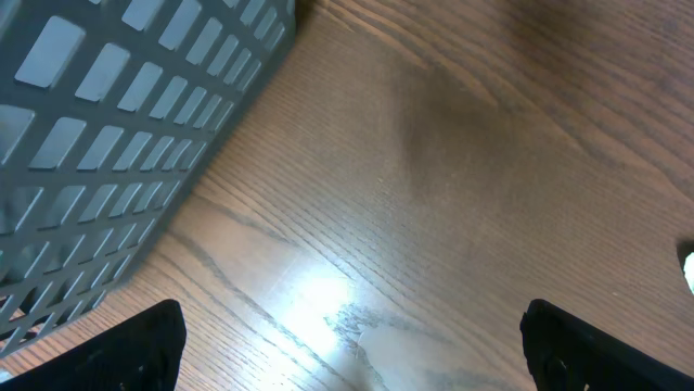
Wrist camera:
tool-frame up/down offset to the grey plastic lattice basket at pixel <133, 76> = up by 2 in
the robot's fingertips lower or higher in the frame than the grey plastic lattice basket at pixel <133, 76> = lower
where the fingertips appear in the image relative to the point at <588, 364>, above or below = above
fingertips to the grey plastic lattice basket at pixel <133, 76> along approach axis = 4 in
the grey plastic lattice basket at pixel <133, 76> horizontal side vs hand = left
